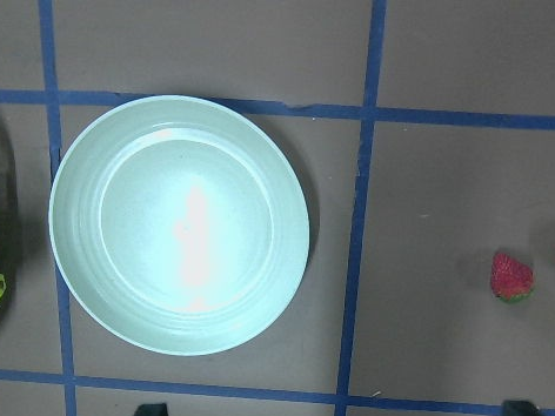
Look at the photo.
Input: Grasp planning: width of the plate seen at (179, 214)? Report lengths in inches. Answer in JSON.
Output: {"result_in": 7.6}
